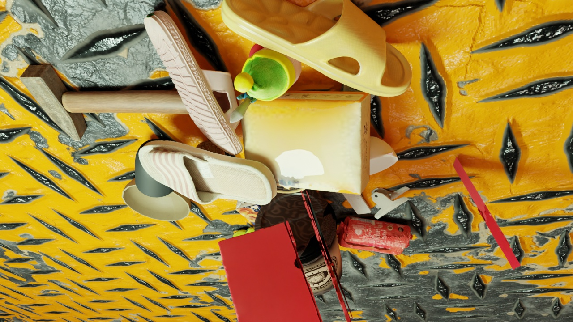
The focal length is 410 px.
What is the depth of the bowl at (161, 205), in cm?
93.2
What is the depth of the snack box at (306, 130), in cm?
63.7
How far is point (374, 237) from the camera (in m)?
0.90
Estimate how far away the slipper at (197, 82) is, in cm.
62.4
